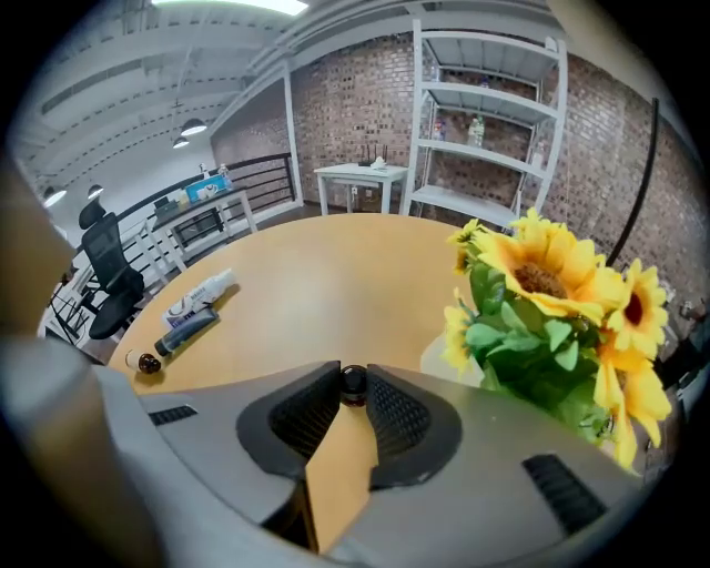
1. What's the distance to the spot at x=306, y=184 from the camera position? Answer in m. No need to be exact.
Approx. 2.8 m.
2. Of the spot at x=265, y=192 and the spot at x=443, y=170, which sits deeper in the scene?
The spot at x=265, y=192.
3. How far away from the viewer does the spot at x=311, y=195 sit? Answer in m. No need to be exact.
Approx. 2.9 m.
4. distance camera the spot at x=323, y=244
Answer in m. No need to be exact.
Approx. 0.4 m.
5. depth of the spot at x=316, y=208 relative to the spot at x=369, y=200, how much more
Answer in m. No need to be exact.
Approx. 0.6 m.
